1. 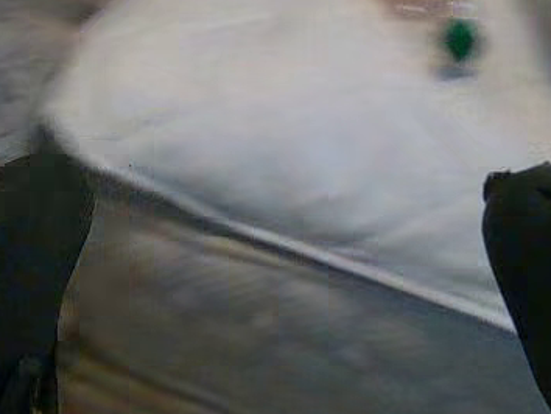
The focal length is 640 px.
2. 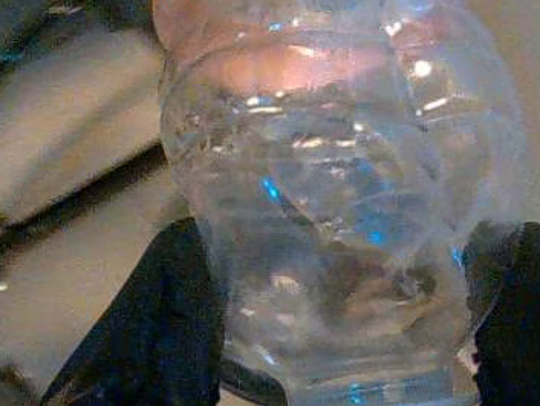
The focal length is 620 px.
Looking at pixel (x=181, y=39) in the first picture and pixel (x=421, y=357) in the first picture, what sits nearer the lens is pixel (x=421, y=357) in the first picture.
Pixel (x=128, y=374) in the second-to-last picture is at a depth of 56 cm.
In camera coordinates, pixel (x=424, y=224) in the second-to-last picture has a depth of 41 cm.
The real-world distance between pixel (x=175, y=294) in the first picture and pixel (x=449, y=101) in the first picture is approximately 24 cm.
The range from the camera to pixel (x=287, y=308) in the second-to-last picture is 44 cm.
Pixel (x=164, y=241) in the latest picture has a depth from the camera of 9 cm.
